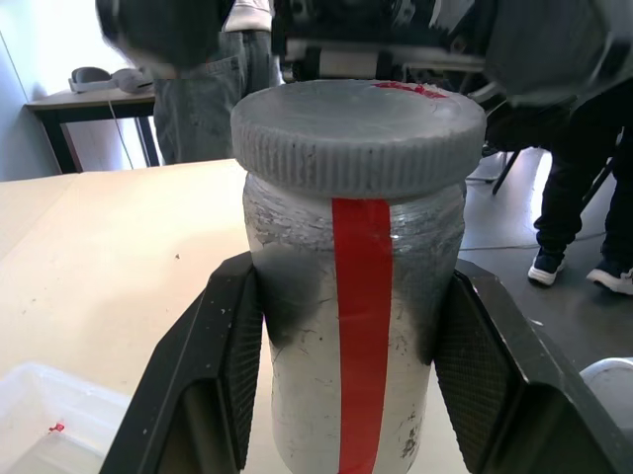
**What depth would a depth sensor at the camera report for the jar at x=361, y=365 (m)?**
0.077

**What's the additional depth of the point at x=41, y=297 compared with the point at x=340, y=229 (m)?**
0.289

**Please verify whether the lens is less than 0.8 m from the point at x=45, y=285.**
Yes

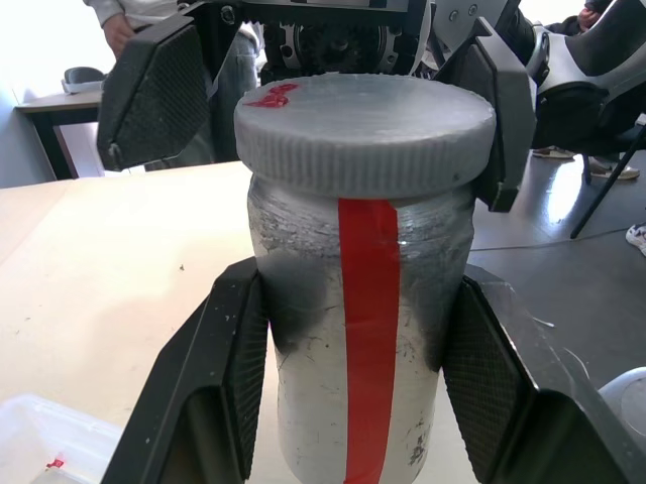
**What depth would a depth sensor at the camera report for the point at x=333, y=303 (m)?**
0.070

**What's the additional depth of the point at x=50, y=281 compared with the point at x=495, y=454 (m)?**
0.318

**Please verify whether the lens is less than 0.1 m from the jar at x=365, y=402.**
Yes

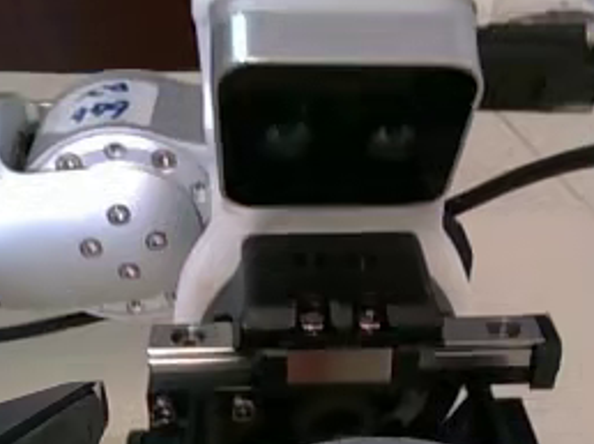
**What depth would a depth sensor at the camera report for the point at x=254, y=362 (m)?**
0.146

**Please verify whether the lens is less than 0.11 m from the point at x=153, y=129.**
No

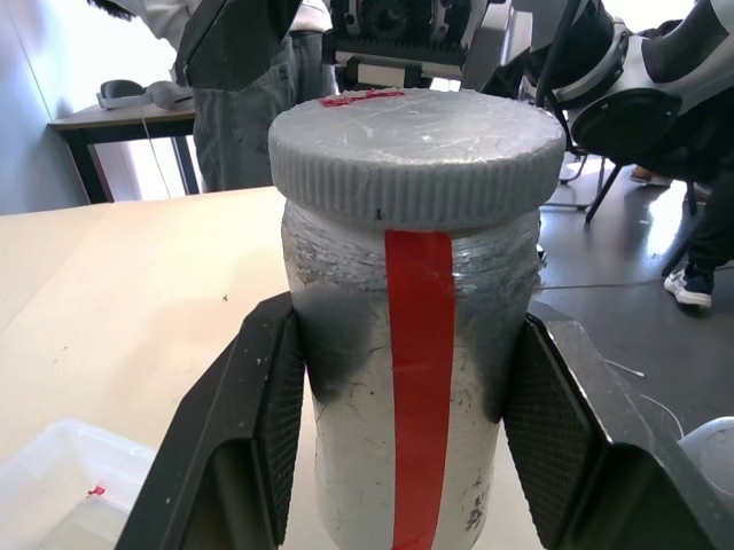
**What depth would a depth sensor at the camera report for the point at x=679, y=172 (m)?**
0.341

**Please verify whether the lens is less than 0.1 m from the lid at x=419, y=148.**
Yes

